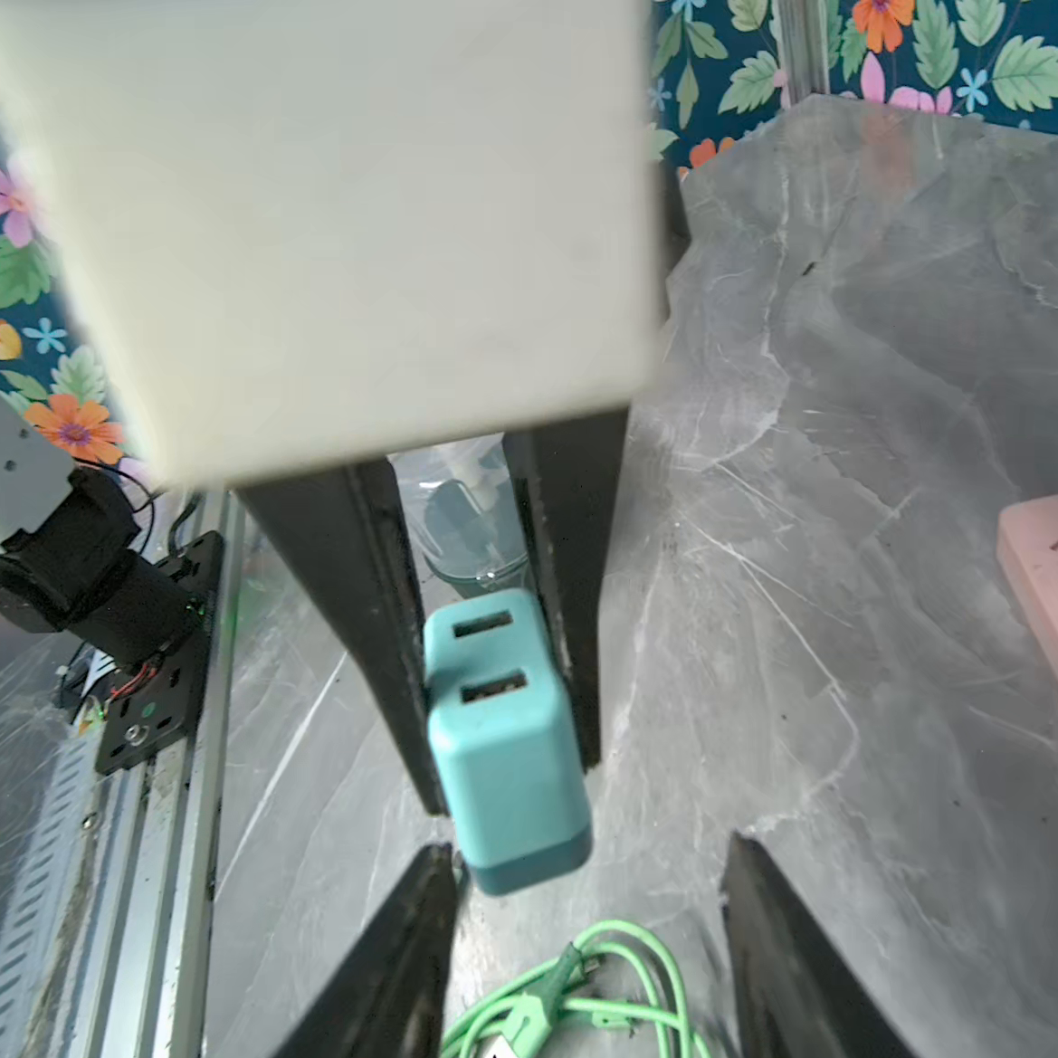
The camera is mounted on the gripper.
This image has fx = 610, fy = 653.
[INFO] the small teal plug adapter width, estimated: 1.0in
[INFO] the small teal plug adapter distance from viewpoint: 4.1in
